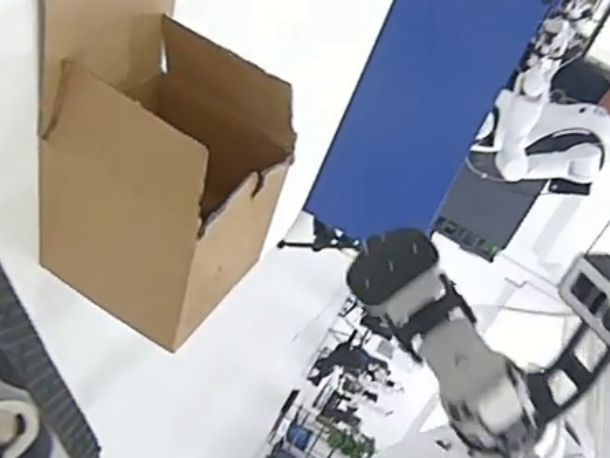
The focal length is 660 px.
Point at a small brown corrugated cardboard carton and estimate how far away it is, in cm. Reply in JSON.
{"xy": [162, 136], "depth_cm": 24.7}
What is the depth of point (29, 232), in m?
0.29
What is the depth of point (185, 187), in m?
0.26
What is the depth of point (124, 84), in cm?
29.5
